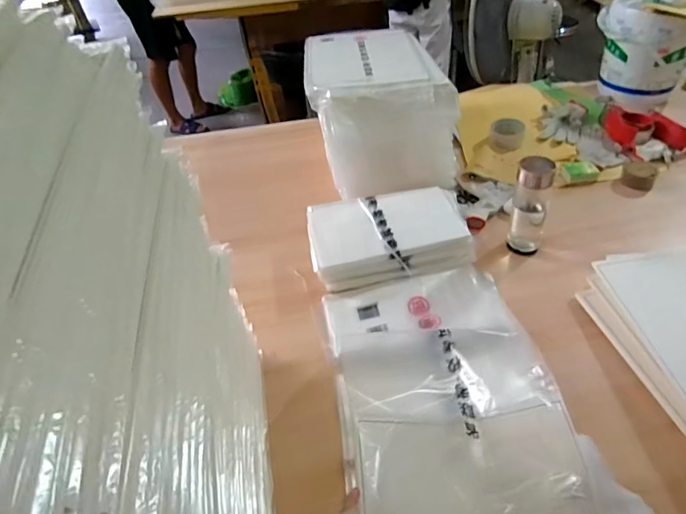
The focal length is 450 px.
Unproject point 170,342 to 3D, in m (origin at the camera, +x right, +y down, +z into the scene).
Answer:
(-0.121, 0.060, 0.339)

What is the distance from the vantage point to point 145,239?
1.165ft

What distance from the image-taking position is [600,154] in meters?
1.04

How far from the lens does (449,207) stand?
2.931 feet

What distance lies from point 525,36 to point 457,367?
1.19m

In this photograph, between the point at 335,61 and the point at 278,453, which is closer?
the point at 278,453

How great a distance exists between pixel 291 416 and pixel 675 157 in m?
1.04

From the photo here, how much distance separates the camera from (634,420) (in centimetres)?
59.1

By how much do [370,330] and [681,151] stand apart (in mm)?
906

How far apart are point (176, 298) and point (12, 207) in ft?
0.59

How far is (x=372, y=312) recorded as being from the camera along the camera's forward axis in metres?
0.80

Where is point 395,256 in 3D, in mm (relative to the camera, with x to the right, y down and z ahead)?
(99, -2, 812)

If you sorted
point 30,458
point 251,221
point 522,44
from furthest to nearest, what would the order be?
point 522,44 → point 251,221 → point 30,458

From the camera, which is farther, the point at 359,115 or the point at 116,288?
the point at 359,115

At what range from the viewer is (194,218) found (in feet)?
1.60

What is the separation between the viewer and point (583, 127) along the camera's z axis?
1104 mm

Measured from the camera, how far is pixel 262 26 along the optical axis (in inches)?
99.70

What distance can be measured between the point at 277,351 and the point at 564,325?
48.1cm

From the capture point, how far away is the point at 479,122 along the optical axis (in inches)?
45.04

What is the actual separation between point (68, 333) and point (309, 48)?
3.629 ft

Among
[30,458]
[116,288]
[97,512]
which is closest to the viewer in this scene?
[30,458]

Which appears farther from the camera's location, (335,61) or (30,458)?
(335,61)

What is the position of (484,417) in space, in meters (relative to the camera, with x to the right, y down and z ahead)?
(0.170, 0.191, 0.529)
